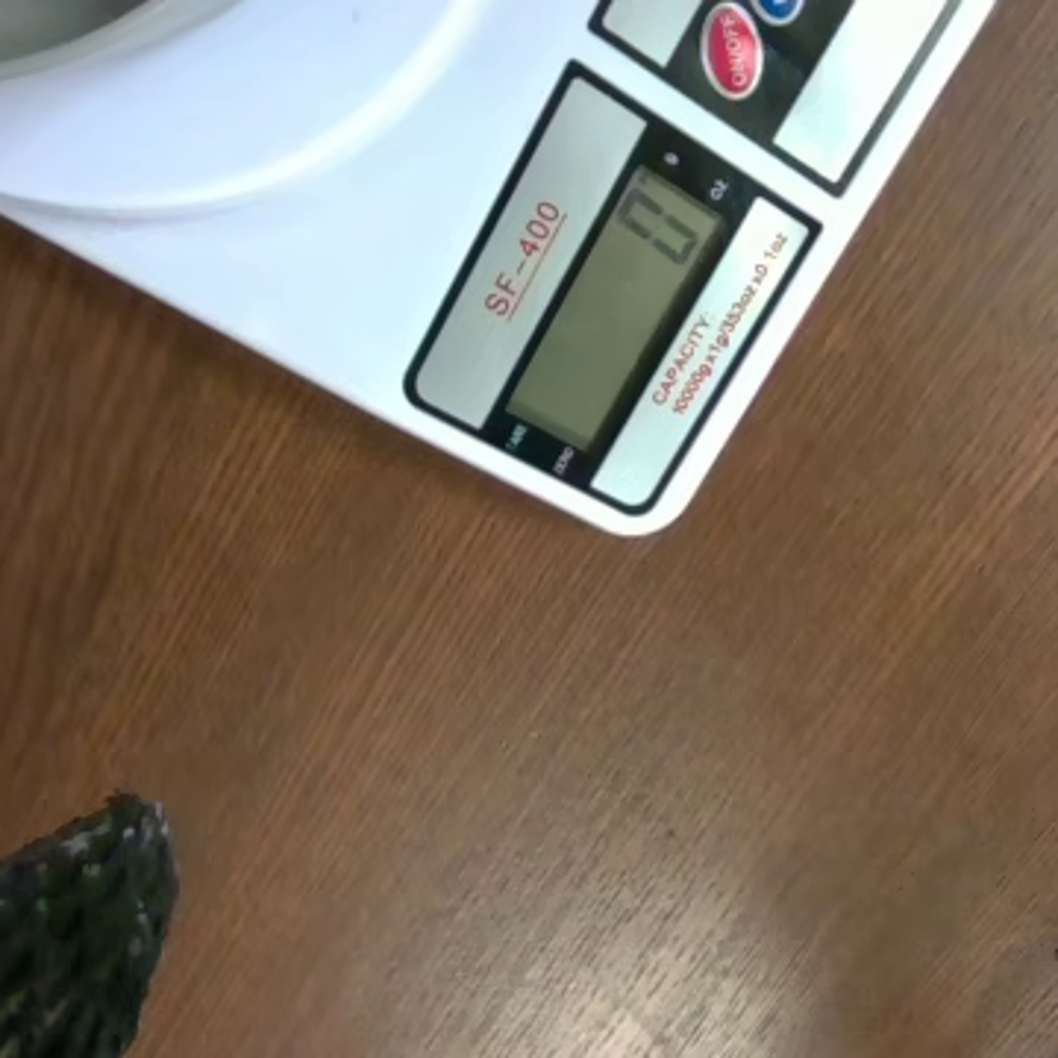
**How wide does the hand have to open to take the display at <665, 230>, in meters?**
0.018 m

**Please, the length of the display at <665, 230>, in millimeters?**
51 mm

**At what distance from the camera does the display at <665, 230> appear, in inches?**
7.0 in

